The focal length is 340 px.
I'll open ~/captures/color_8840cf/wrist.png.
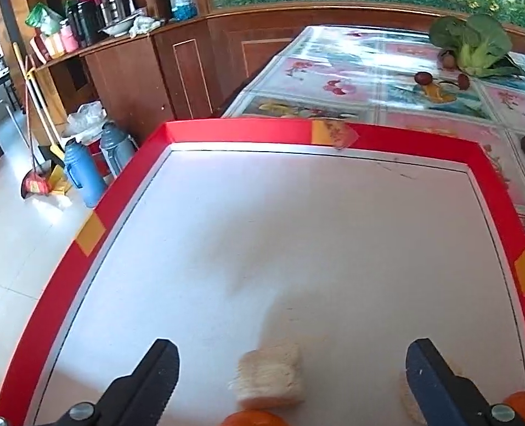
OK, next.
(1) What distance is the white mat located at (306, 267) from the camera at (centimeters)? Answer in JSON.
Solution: {"answer_cm": 18.3}
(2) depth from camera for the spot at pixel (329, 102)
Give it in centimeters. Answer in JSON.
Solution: {"answer_cm": 35.0}
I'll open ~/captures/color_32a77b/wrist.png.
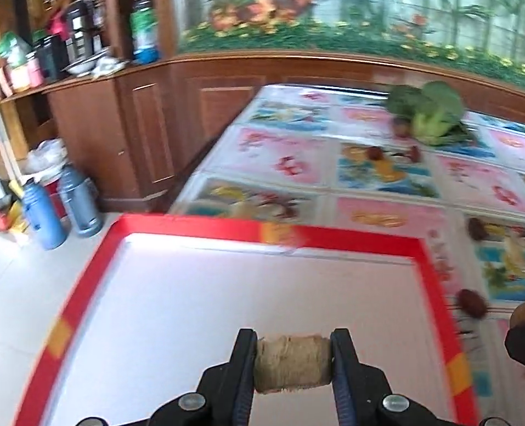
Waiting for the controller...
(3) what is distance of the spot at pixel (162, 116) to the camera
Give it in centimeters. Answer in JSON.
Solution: {"answer_cm": 143.8}
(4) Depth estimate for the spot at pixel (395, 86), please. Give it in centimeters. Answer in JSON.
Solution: {"answer_cm": 46.1}
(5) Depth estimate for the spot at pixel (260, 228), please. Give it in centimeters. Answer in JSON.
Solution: {"answer_cm": 27.1}
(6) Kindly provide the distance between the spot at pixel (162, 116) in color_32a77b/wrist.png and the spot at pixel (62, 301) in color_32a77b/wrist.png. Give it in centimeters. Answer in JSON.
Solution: {"answer_cm": 90.6}
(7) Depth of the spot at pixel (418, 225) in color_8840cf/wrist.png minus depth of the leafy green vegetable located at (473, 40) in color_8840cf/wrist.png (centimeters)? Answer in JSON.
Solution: {"answer_cm": -17.6}
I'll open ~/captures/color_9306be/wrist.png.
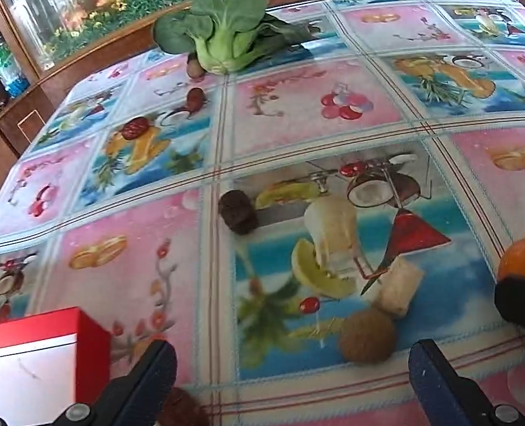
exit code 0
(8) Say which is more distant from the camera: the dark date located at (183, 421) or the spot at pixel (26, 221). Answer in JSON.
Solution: {"answer": "spot at pixel (26, 221)"}
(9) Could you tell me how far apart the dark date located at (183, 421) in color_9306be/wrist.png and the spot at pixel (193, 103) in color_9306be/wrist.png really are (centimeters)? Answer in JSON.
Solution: {"answer_cm": 25.9}
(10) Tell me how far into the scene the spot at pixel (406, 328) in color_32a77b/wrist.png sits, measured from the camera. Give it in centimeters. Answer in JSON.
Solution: {"answer_cm": 21.6}
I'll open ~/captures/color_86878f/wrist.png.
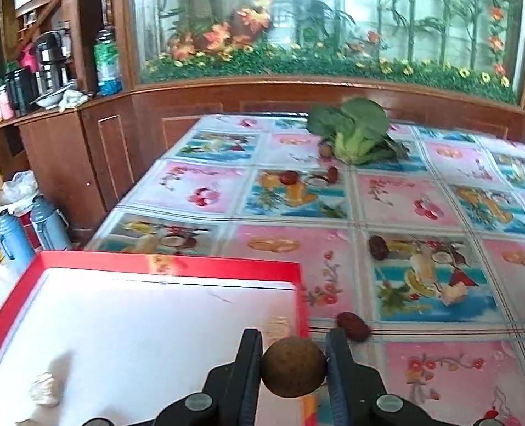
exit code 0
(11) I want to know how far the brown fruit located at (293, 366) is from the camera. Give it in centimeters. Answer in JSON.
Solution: {"answer_cm": 10.1}
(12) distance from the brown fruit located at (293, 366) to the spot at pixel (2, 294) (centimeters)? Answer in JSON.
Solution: {"answer_cm": 182.3}
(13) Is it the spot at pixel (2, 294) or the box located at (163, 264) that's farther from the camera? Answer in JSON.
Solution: {"answer": "spot at pixel (2, 294)"}
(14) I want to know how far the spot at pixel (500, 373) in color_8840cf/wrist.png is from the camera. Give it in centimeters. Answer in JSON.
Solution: {"answer_cm": 12.0}
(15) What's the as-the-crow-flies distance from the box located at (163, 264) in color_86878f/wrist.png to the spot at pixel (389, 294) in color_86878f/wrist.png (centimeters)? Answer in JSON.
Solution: {"answer_cm": 20.2}
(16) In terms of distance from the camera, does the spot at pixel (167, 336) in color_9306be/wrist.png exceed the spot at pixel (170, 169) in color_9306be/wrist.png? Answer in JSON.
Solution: {"answer": false}
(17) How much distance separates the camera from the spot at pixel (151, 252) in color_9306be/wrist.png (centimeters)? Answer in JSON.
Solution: {"answer_cm": 19.5}
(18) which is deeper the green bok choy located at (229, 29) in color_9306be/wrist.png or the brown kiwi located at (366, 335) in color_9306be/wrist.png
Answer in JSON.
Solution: {"answer": "green bok choy"}
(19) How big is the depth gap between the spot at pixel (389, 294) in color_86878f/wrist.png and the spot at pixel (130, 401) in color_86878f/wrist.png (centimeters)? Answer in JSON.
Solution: {"answer_cm": 9.0}
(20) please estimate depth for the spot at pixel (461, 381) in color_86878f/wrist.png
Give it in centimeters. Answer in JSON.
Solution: {"answer_cm": 19.7}
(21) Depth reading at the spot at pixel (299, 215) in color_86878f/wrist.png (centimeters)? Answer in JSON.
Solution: {"answer_cm": 39.5}
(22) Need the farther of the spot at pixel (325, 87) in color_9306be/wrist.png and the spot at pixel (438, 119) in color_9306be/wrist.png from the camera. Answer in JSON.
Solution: {"answer": "spot at pixel (325, 87) in color_9306be/wrist.png"}
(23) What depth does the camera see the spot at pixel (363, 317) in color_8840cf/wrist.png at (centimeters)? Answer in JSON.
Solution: {"answer_cm": 15.6}
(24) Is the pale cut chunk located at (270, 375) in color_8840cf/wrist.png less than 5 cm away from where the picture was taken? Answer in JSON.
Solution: {"answer": false}
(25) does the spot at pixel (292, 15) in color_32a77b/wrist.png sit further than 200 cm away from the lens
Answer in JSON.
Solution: {"answer": false}
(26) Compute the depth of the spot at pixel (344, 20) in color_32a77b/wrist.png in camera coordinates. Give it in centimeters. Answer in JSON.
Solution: {"answer_cm": 118.8}
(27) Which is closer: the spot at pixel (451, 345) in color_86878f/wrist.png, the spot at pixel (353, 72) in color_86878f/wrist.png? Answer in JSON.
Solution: {"answer": "spot at pixel (451, 345) in color_86878f/wrist.png"}
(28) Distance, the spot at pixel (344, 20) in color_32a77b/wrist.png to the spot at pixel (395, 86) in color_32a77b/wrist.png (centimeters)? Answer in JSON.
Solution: {"answer_cm": 94.9}
